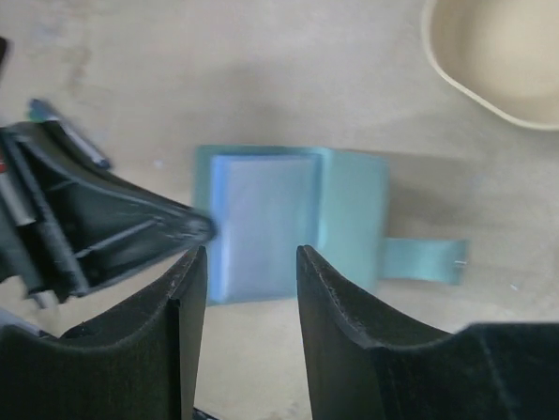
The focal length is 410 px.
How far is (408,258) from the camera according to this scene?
24.7 centimetres

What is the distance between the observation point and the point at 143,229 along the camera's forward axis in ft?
0.763

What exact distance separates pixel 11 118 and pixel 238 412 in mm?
436

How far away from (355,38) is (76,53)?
302 millimetres

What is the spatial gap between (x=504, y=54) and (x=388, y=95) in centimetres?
6.5

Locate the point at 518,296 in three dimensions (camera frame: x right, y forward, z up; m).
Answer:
(0.138, 0.242, -0.050)

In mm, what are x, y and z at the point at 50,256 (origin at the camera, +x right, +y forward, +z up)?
(-125, 214, -26)

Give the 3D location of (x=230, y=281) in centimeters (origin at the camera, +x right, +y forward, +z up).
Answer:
(-3.0, 24.6, -4.3)

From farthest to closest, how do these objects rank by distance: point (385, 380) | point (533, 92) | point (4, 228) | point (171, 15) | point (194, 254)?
point (171, 15), point (533, 92), point (4, 228), point (194, 254), point (385, 380)

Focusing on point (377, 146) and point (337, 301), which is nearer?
point (337, 301)

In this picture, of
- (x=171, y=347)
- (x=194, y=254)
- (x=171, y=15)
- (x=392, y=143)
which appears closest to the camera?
(x=171, y=347)

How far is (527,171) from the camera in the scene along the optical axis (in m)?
0.234

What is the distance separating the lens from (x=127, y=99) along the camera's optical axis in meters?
0.381

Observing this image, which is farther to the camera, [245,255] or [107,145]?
[107,145]

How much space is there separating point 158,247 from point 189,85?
0.166 m

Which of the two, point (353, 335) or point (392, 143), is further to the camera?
point (392, 143)

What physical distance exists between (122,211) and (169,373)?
162 millimetres

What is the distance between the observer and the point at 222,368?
0.357m

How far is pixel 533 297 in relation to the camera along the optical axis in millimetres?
239

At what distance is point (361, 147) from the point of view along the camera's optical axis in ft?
0.912

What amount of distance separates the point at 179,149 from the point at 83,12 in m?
0.190

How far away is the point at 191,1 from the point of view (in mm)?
334

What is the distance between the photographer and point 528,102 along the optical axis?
231mm
